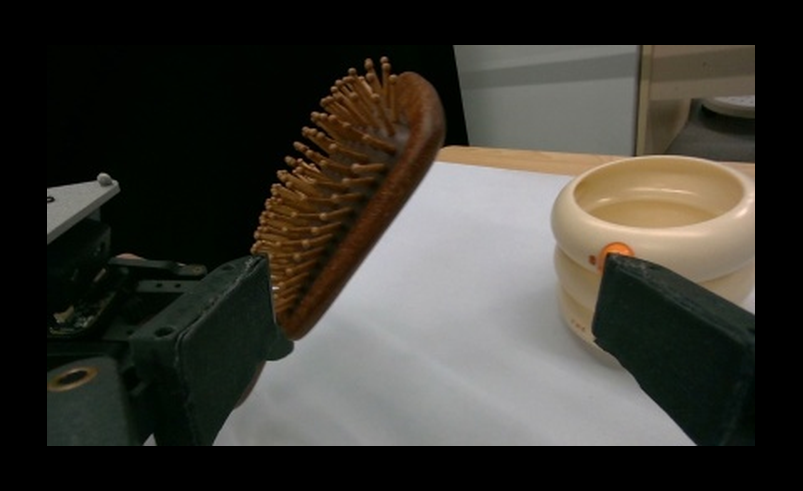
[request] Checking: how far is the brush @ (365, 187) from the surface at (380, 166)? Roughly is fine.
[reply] 1 cm
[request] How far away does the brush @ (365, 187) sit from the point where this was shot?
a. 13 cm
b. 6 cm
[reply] a
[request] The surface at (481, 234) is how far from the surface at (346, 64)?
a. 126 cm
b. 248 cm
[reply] a
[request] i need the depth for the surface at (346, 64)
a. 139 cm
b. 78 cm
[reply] a
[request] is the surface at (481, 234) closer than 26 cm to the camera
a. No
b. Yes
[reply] a
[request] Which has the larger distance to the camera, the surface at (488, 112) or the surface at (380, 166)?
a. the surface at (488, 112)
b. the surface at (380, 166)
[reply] a
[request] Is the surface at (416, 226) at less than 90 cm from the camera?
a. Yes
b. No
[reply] a
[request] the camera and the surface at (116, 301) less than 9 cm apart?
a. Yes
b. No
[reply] b
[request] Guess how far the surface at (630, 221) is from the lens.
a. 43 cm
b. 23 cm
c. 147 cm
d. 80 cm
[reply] b
